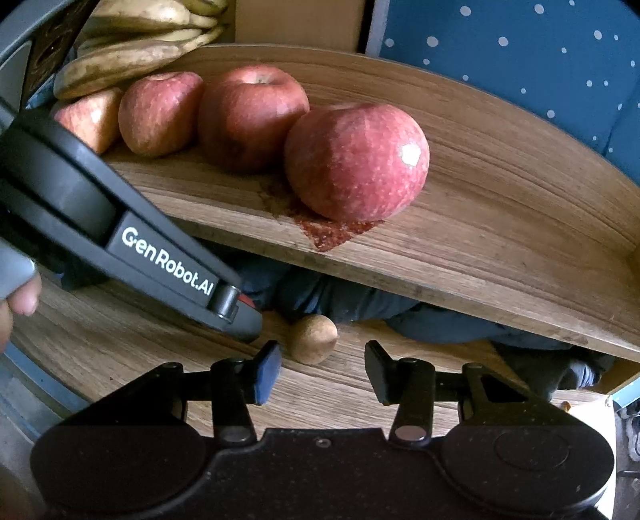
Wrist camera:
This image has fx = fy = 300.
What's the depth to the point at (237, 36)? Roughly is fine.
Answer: I'd say 157 millimeters.
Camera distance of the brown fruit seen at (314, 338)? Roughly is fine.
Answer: It's about 155 millimeters away.
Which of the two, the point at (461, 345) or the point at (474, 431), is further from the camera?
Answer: The more distant is the point at (461, 345).
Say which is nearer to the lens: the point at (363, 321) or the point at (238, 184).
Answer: The point at (238, 184) is in front.
